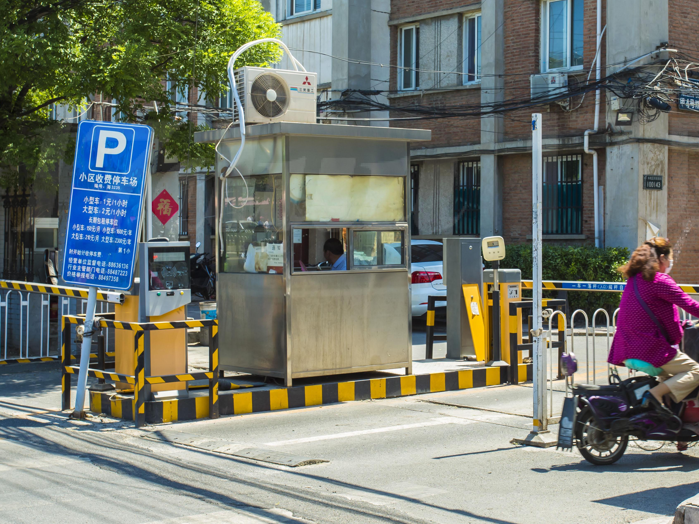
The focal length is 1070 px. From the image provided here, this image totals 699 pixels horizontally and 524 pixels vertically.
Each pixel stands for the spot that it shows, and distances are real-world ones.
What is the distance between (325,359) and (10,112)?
7.04m

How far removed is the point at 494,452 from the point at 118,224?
4.57 meters

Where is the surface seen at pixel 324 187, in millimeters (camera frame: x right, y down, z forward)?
(-279, -839, 11998)

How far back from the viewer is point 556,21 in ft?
74.4

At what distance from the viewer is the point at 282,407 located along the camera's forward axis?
1158 cm

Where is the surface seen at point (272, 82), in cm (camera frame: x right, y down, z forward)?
(-85, -200, 1186)

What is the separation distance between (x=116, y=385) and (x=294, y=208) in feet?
8.75

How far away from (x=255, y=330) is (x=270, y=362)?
409mm

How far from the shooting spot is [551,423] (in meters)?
10.2

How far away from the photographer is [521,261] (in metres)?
21.6

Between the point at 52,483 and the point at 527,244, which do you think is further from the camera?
the point at 527,244

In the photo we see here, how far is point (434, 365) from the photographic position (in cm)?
1398

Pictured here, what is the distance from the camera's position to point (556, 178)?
22.7m

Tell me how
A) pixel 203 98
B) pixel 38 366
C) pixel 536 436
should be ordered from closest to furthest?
pixel 536 436
pixel 38 366
pixel 203 98

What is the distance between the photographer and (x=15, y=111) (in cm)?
1609

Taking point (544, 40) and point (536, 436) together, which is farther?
point (544, 40)

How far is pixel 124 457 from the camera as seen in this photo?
358 inches

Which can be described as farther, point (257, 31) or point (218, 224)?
point (257, 31)

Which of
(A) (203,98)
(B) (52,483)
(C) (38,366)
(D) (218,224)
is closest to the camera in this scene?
(B) (52,483)

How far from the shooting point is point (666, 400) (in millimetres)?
8314

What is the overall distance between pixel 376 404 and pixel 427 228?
46.0 ft

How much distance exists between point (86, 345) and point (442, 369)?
4.52 metres

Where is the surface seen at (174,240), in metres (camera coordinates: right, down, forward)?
(-2.82, -0.35, 17.37)
